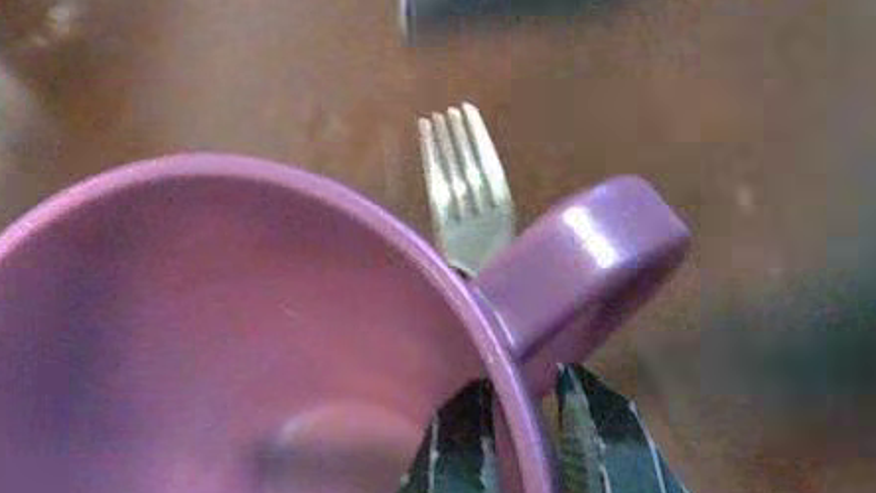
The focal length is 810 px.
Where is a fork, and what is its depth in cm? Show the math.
Pixel: (464, 192)
Edge pixels: (428, 198), (505, 181)
Span in the image = sqrt((505 - 428)^2 + (198 - 181)^2) = 79 px
True span: about 2.7 cm
Depth = focal length * true span / span in the image = 810 * 2.7 / 79 = 27.7 cm
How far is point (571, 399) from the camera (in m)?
0.10
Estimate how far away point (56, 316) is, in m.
0.12
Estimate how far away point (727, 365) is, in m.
0.21
